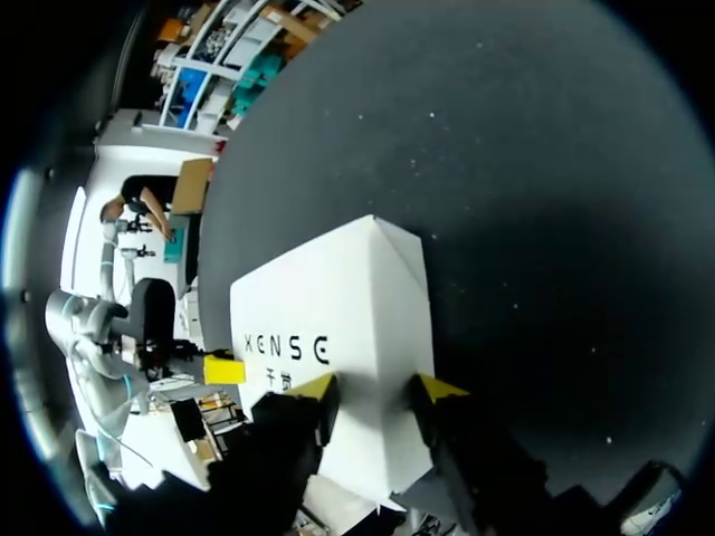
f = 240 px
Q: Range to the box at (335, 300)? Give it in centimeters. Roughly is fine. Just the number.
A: 11
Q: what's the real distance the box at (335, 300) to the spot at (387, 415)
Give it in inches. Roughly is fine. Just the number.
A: 2
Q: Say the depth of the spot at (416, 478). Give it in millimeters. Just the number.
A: 98
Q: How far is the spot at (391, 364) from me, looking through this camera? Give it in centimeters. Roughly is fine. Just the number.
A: 10
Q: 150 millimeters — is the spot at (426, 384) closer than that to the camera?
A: yes
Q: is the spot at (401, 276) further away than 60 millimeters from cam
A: yes
